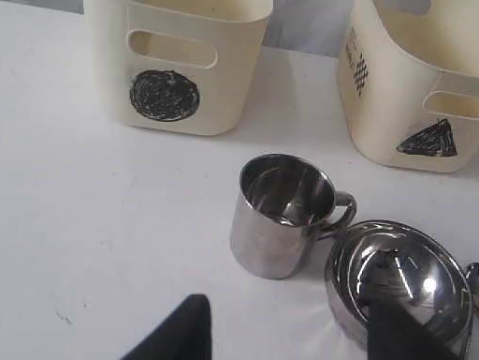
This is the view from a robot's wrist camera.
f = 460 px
Tell me which is closer to the gripper's fingertips, the circle bin seen at column 199, row 83 or the steel bowl seen at column 383, row 260.

steel bowl

The circle bin seen at column 199, row 83 is the target. Which way does the steel mug have to move in the image to reach it, right or left?

left

Which way in the image, up or down, should the robot move the steel bowl seen at column 383, row 260 to put it at the steel mug?

up

